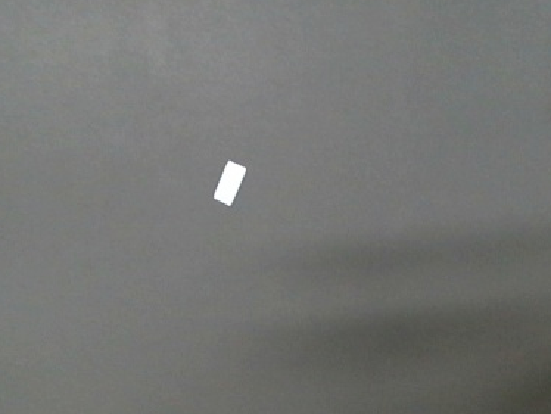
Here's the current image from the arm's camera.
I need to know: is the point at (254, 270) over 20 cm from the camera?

yes

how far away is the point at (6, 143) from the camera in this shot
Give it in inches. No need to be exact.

about 20 in

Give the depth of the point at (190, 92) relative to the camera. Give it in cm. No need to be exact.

about 51 cm

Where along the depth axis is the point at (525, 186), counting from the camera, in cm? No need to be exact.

about 52 cm

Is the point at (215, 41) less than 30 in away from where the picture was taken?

yes

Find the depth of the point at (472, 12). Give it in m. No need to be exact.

about 0.50 m

